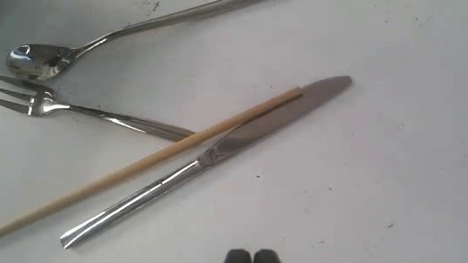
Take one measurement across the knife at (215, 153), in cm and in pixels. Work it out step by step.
Physical size ≈ 21.3 cm
Opposite edges: (62, 246), (346, 75)
Size in the image = √((346 - 62)² + (246 - 75)²) = 332 px
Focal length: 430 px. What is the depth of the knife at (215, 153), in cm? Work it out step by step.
Depth = focal length × physical size / size in the image = 430 × 21.3 / 332 = 27.6 cm
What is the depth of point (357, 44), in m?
0.270
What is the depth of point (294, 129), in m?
0.268
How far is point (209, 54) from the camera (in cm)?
28.9
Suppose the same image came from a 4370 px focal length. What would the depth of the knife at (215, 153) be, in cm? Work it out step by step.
Depth = focal length × physical size / size in the image = 4370 × 21.3 / 332 = 280.4 cm
